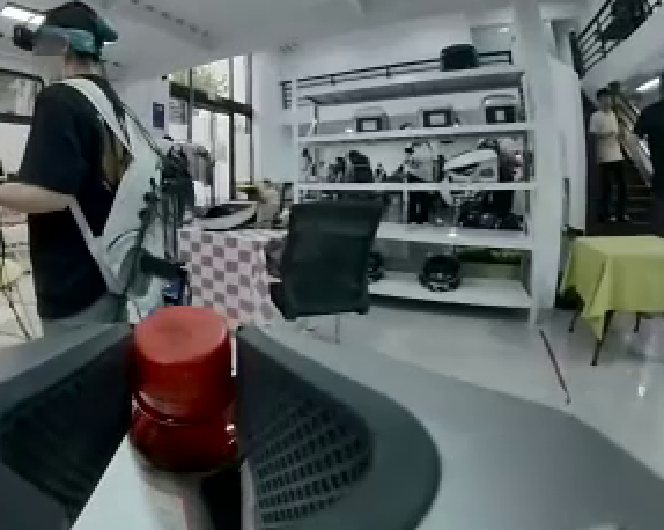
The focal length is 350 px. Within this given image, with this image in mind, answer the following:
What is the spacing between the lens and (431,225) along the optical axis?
3.450 meters

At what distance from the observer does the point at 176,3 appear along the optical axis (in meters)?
2.556

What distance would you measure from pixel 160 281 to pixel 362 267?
1.256m

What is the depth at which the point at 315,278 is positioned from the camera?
1.826 metres

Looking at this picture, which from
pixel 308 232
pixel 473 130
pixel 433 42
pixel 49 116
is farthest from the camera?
pixel 433 42

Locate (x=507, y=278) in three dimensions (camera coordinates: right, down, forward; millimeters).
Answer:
(1577, 171, 3351)

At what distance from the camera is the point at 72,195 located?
0.615 meters

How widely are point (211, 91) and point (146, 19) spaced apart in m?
2.273

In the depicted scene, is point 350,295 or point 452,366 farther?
point 452,366

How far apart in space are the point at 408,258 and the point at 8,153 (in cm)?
500.6

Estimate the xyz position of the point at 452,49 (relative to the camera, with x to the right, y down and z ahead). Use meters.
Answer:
(1.071, -1.594, 2.575)

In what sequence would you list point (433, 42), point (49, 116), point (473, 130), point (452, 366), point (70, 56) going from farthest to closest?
point (433, 42) → point (473, 130) → point (452, 366) → point (70, 56) → point (49, 116)

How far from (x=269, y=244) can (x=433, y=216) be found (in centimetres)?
215.6

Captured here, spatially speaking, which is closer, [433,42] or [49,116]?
[49,116]

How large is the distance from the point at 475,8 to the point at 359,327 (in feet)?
9.488

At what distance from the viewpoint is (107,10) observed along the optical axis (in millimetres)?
2140

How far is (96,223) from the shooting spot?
0.691 meters

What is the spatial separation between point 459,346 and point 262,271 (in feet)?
4.844

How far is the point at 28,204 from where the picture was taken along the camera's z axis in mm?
566

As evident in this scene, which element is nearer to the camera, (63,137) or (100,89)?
(63,137)

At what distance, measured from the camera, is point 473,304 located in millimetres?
3241

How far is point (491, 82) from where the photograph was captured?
8.777ft

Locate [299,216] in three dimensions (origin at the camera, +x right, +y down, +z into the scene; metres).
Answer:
(-0.144, -0.222, 1.661)
